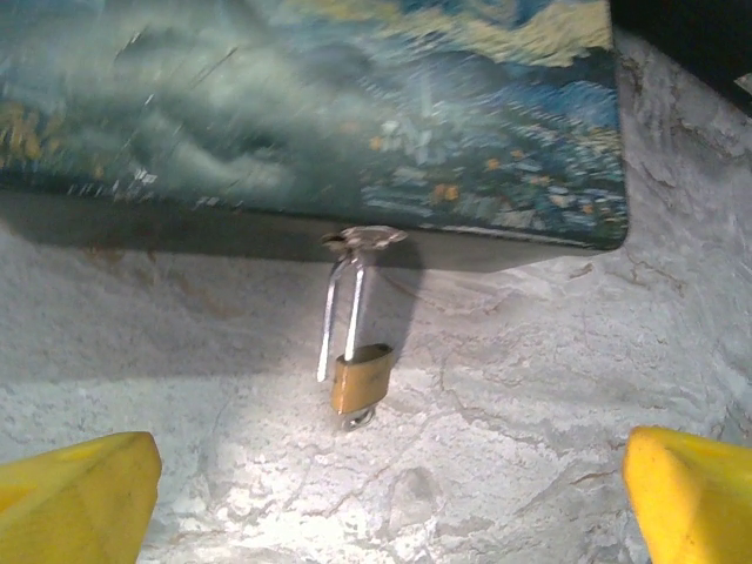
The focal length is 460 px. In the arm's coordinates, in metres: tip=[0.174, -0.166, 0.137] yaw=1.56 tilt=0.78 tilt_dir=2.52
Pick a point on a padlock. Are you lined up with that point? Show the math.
Padlock: pixel (364, 367)
Where the gripper would land if lowered straight down: (241, 400)
Gap right in the picture: about 0.050 m
Gap up in the picture: about 0.015 m
Picture right, in the arm's axes = (cos(yaw), sin(yaw)) = (cos(1.56), sin(1.56)) = (0.011, 1.000)
Picture up, in the arm's axes = (-sin(yaw), cos(yaw)) = (-1.000, 0.011)
Move = gap right * picture right + gap up * picture up = 0.050 * (0.011, 1.000) + 0.015 * (-1.000, 0.011) = (-0.014, 0.050) m
Target = tip + move = (0.174, -0.166) + (-0.014, 0.050) = (0.160, -0.116) m
Distance to move = sqrt((-0.014)^2 + 0.050^2) = 0.052 m
Lined up (within 0.02 m)? 0.052 >= 0.02, so no
